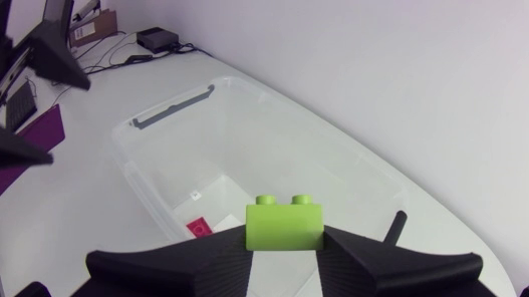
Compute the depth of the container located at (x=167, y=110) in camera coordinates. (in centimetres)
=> 24.2 cm or so.
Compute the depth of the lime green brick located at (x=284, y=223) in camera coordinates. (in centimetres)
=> 8.7 cm or so.
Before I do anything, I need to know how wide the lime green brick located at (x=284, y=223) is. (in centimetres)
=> About 1.8 cm, judging by the image.
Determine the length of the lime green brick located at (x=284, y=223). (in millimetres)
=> It comes to about 30 mm.
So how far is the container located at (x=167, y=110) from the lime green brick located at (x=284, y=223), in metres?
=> Around 0.231 m.
